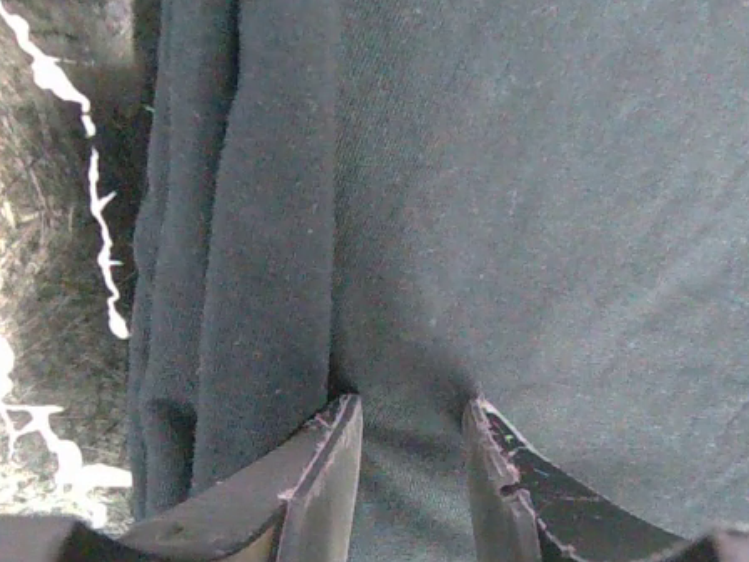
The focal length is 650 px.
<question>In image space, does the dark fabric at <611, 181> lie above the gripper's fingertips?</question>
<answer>Yes</answer>
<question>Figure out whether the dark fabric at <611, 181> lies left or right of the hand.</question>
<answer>Right</answer>
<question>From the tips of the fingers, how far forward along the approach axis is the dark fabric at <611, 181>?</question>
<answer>~4 centimetres</answer>
